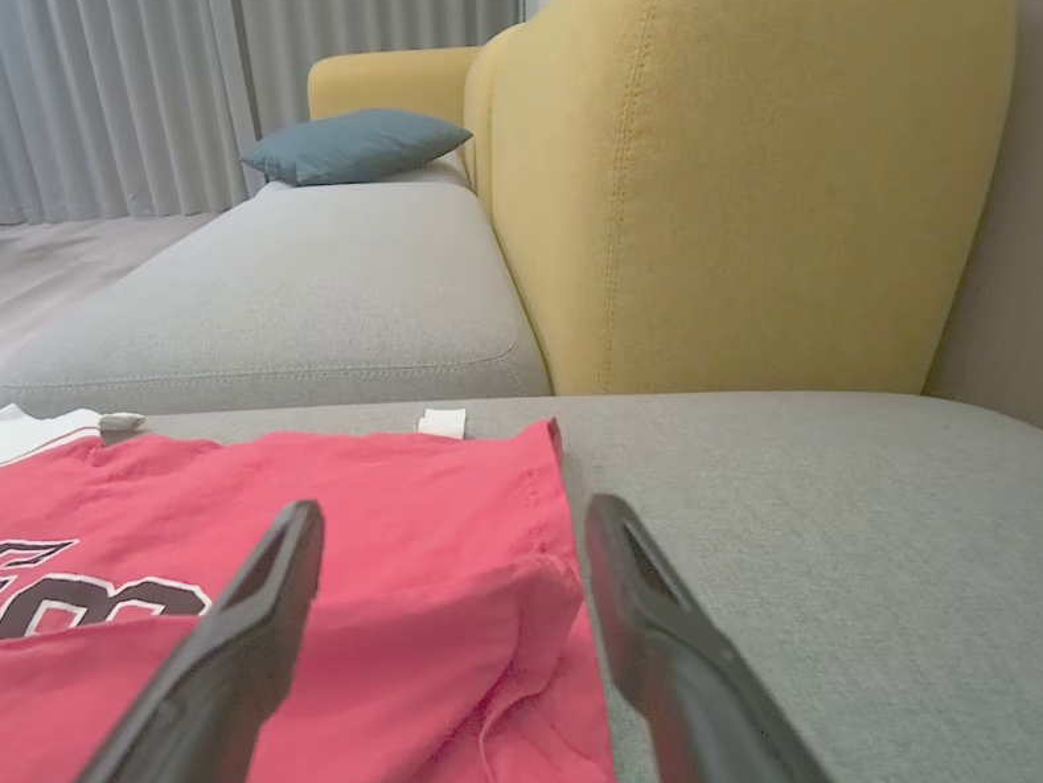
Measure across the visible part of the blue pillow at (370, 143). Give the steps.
Physical size ≈ 52.5 cm
Edge pixels: (256, 169), (454, 125)
Size in the image = sqrt((454 - 256)^2 + (169 - 125)^2) = 203 px
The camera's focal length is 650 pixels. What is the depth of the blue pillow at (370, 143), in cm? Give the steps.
Depth = focal length * physical size / size in the image = 650 * 52.5 / 203 = 168.1 cm
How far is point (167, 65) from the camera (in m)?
3.208
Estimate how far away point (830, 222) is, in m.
0.473
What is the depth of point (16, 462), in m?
0.352
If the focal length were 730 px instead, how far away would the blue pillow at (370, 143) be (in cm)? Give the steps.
Depth = focal length * physical size / size in the image = 730 * 52.5 / 203 = 188.8 cm
